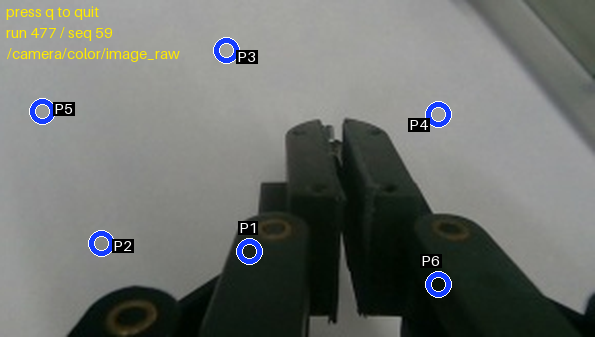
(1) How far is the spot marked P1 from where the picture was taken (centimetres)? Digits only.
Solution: 6.8
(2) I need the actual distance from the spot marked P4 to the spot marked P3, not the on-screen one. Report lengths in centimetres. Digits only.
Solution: 7.6
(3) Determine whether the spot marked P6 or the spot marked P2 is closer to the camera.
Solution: spot marked P6
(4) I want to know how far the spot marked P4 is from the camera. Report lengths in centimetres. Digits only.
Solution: 14.1
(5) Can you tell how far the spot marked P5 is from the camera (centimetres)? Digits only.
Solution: 16.0
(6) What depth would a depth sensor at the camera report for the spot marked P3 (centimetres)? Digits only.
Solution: 15.7
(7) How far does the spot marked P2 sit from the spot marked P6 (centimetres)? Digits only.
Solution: 11.7
